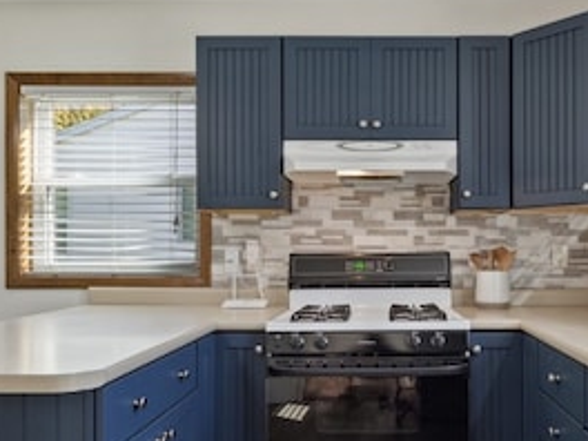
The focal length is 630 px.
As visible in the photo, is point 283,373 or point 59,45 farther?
point 59,45

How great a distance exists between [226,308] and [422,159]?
112 centimetres

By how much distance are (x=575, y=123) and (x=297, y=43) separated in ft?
4.04

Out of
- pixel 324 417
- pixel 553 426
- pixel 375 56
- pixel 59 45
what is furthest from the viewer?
pixel 59 45

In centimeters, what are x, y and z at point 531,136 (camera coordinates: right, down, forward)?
(103, -36, 262)

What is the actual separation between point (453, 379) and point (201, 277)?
1416 millimetres

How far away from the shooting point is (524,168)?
2644 mm

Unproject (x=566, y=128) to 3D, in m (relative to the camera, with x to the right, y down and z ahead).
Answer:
(1.12, -0.38, 2.49)

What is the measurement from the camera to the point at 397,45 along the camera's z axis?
9.11 feet

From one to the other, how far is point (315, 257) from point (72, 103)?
148 cm

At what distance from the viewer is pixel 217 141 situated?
2.86 metres

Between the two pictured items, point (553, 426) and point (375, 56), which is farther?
point (375, 56)

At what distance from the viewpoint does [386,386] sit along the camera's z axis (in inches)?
89.5

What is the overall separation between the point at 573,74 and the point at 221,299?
1.89 m

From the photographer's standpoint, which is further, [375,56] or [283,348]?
[375,56]

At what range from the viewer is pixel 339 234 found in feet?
10.1

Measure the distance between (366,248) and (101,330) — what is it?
4.36 ft

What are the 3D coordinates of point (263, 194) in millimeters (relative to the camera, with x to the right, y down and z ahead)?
(-114, -104, 2828)

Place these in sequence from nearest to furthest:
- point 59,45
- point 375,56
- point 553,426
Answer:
point 553,426
point 375,56
point 59,45

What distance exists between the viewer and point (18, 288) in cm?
332

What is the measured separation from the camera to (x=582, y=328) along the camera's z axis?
6.85 ft

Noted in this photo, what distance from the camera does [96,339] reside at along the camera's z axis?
1976 millimetres

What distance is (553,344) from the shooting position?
1.90 meters
